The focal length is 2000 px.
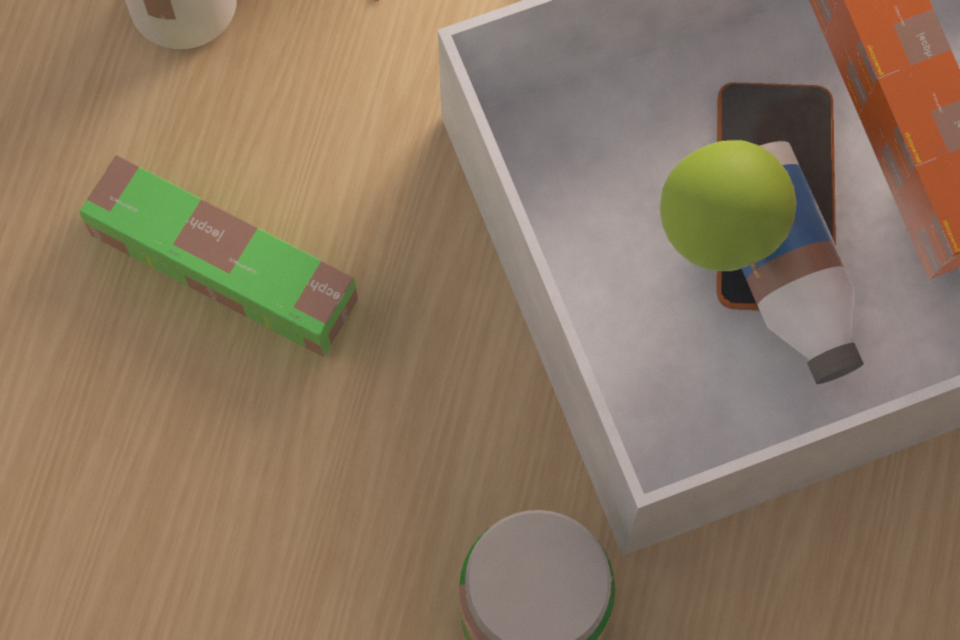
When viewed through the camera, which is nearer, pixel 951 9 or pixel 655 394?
pixel 655 394

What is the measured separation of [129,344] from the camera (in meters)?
1.21

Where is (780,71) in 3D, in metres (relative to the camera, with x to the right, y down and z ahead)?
(0.190, -0.157, 1.263)

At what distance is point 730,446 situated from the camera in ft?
3.88

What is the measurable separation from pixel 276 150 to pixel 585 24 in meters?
0.21

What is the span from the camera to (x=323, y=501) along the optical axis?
3.858 ft

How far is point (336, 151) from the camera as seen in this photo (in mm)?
1248

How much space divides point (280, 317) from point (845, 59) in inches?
14.14

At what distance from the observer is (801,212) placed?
1163 millimetres

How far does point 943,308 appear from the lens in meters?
1.21

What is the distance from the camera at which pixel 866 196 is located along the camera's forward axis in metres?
1.24

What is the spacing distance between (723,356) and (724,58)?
0.20 m

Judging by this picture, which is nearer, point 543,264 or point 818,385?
point 543,264

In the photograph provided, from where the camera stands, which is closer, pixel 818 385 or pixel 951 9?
pixel 818 385

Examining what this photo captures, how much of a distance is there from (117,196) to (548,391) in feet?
0.93

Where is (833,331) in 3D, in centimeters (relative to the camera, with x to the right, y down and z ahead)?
(20.4, 0.7, 115.4)

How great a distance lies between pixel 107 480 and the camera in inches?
46.46

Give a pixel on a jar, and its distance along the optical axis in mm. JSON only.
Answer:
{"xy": [536, 581], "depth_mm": 1064}
